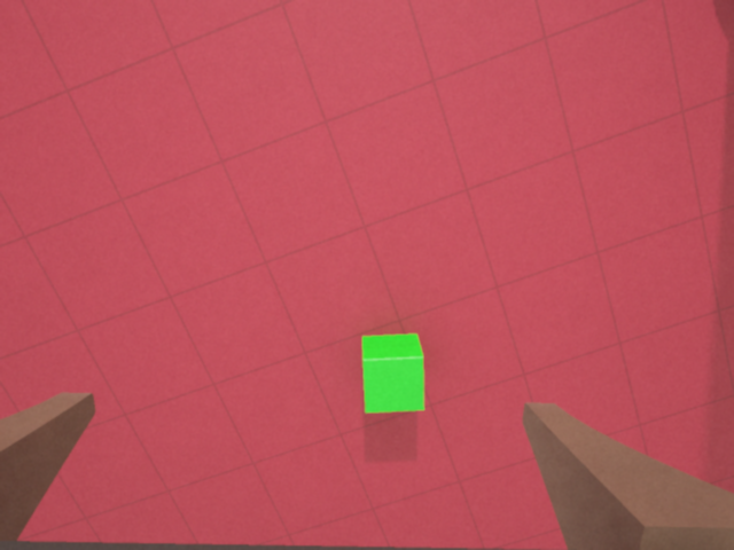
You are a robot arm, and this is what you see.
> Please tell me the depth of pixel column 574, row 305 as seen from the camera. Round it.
25 centimetres
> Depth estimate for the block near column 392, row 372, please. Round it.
23 centimetres
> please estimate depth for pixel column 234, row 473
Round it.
27 centimetres
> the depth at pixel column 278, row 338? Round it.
25 centimetres
